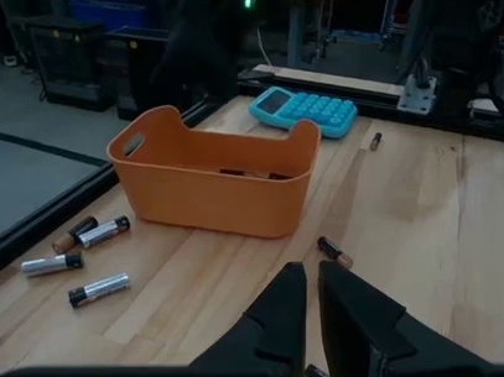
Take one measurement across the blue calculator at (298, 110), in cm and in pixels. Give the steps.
True span: about 16.2 cm
Endpoints: (251, 101), (353, 122)
Apparent span = sqrt((353 - 251)^2 + (122 - 101)^2) = 104 px
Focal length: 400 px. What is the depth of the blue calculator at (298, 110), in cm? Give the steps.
Distance from the camera = focal length * true span / apparent span = 400 * 16.2 / 104 = 62.3 cm
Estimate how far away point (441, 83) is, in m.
0.61
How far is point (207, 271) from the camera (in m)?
0.37
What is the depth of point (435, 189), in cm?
48.9
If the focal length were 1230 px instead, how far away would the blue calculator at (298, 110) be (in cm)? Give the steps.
Distance from the camera = focal length * true span / apparent span = 1230 * 16.2 / 104 = 191.6 cm
